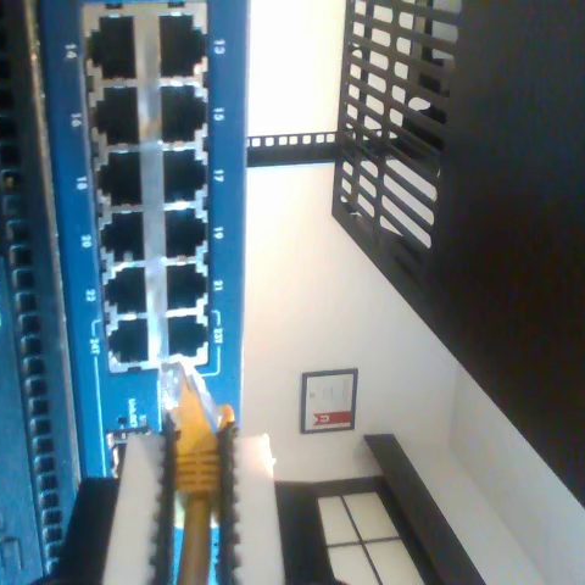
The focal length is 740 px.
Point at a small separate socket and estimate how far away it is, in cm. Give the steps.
Position in the image: (127, 287)
Endpoints: (126, 268), (126, 312)
Apparent size = 312 - 268 = 44 px
Actual size ≈ 1.1 cm
Depth = focal length · actual size / apparent size = 740 · 1.1 / 44 = 18.5 cm
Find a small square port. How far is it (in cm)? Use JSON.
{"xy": [111, 43], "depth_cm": 15.7}
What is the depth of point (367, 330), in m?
2.687
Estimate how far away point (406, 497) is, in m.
2.700
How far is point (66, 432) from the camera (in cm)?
18.2
